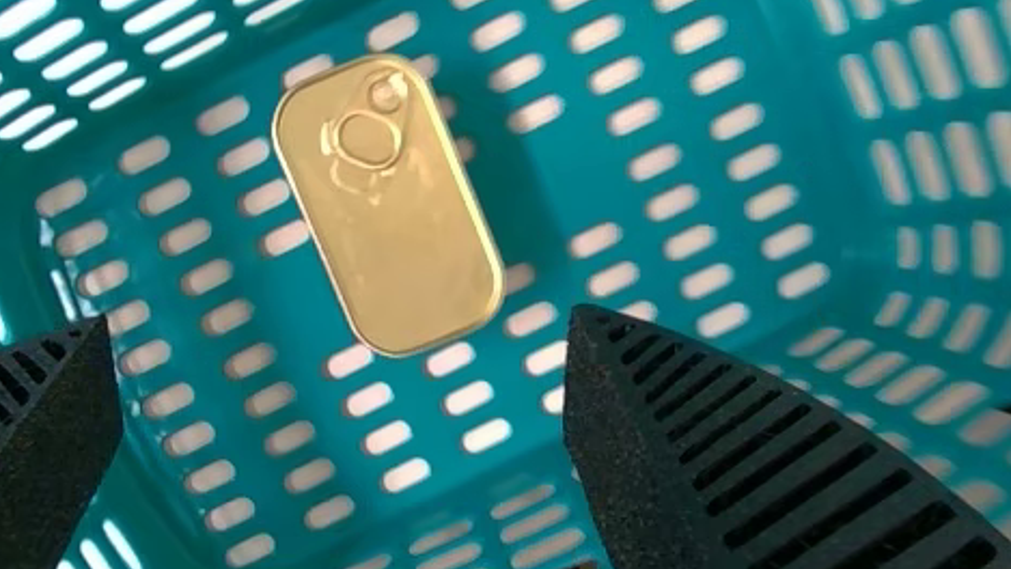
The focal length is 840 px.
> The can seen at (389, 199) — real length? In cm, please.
10.1 cm
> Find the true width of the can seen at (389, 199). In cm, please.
5.7 cm
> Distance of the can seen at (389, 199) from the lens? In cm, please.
28.9 cm
